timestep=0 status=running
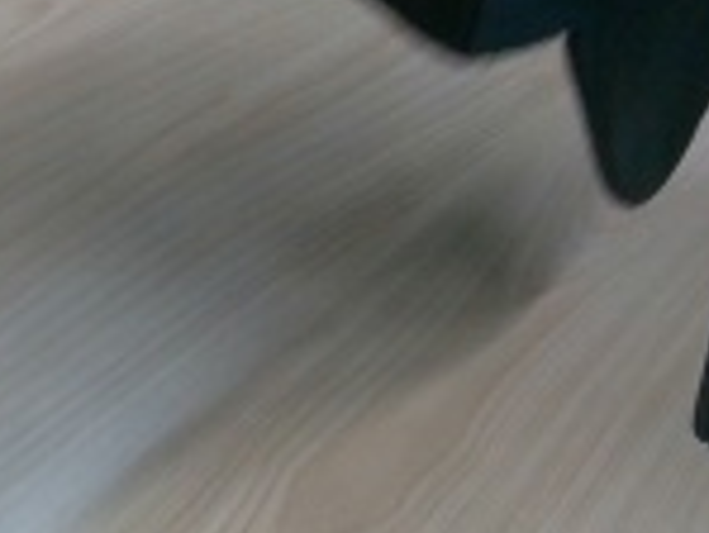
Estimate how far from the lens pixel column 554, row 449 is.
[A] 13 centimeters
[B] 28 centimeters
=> B
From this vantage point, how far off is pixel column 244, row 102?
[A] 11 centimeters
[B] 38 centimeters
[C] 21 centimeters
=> B
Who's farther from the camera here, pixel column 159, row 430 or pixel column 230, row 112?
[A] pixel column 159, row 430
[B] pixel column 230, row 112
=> B
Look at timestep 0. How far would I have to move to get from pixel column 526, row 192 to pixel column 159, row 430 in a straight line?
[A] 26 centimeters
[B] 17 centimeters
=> B
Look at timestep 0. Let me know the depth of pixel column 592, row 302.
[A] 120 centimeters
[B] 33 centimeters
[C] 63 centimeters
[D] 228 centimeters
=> B
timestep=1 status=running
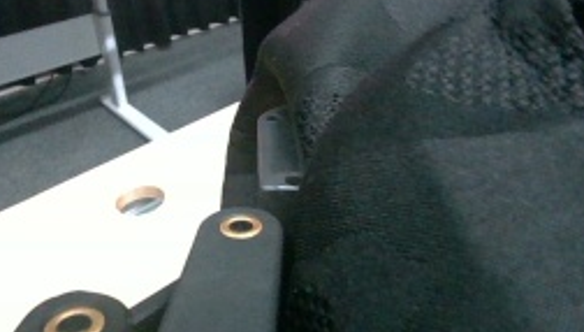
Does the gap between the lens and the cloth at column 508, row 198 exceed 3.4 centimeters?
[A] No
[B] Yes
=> B
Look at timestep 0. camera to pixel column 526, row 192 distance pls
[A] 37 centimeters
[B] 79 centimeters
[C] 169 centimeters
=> A
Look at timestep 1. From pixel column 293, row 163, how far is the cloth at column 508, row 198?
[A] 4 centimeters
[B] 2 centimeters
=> A
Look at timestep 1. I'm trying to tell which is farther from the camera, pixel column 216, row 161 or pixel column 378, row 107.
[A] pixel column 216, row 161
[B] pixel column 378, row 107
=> A
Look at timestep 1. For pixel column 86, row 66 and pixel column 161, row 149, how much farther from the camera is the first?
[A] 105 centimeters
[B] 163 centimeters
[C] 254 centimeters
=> B
